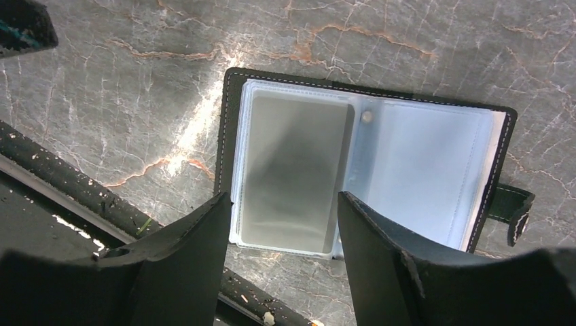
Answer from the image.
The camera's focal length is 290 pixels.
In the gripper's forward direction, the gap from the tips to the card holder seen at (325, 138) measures 32mm.
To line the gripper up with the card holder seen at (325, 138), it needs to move 22mm to the right.
